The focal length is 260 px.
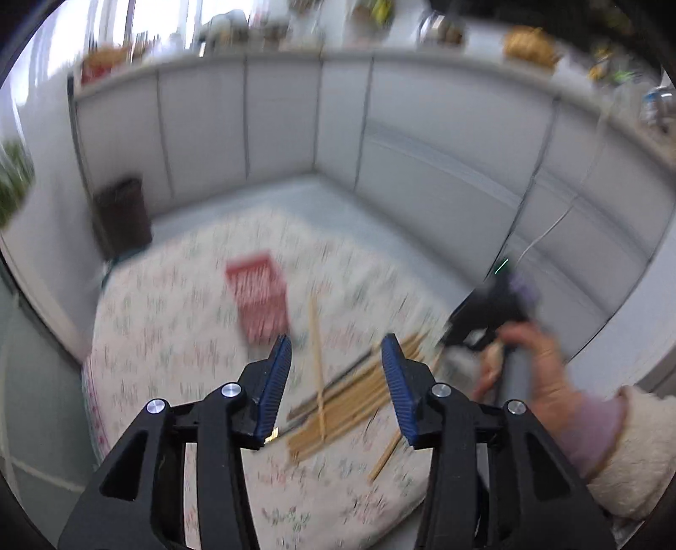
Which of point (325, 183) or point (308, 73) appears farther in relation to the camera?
point (325, 183)

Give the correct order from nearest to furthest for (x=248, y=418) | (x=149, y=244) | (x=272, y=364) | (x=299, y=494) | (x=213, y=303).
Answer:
(x=248, y=418)
(x=272, y=364)
(x=299, y=494)
(x=213, y=303)
(x=149, y=244)

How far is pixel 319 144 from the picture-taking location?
1.318 metres

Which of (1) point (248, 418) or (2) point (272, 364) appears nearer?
(1) point (248, 418)

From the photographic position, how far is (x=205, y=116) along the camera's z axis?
89.9 cm

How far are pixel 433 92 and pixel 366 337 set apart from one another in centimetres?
80.6

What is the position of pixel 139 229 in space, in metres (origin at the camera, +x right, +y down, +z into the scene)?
(-0.818, -0.193, 0.833)

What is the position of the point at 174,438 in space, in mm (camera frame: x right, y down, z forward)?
(-55, 54, 62)

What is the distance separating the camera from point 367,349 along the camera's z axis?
38.6cm

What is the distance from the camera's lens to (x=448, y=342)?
335 mm

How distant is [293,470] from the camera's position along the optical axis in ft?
0.805

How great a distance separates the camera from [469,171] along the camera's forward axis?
2.300 feet

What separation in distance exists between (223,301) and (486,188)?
0.768 m

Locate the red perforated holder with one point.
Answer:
[257,291]

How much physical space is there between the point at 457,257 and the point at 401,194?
33.5 centimetres

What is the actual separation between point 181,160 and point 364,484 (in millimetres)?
1315

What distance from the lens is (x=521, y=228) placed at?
61.8 cm

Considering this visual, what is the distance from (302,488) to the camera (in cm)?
22.9
